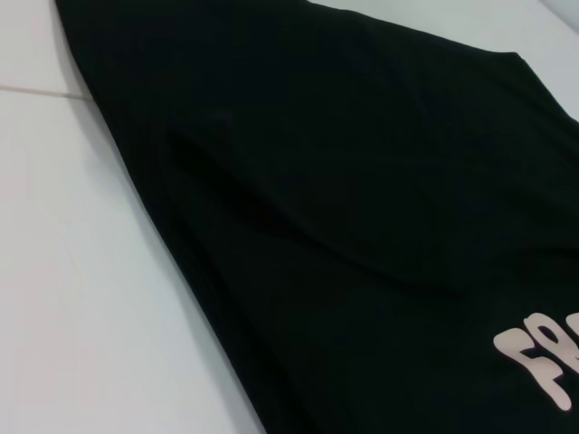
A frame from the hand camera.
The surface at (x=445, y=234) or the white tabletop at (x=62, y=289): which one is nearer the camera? the white tabletop at (x=62, y=289)
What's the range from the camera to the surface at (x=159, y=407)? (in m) approximately 0.192 meters
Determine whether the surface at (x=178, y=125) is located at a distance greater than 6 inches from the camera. yes
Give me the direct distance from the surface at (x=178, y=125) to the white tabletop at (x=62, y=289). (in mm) approximately 112 millimeters
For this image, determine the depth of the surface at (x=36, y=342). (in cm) approximately 19.0 centimeters
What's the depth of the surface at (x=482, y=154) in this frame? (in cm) approximately 43.6 centimeters
